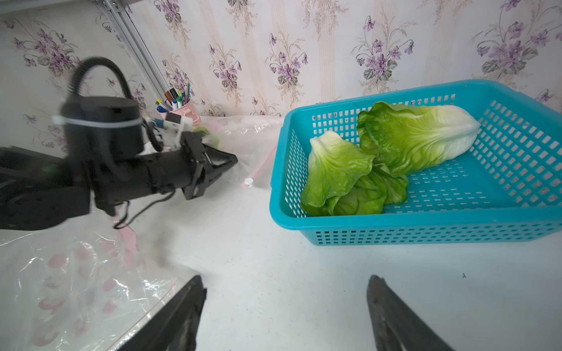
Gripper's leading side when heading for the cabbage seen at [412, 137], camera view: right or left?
right
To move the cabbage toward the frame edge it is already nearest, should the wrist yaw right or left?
left
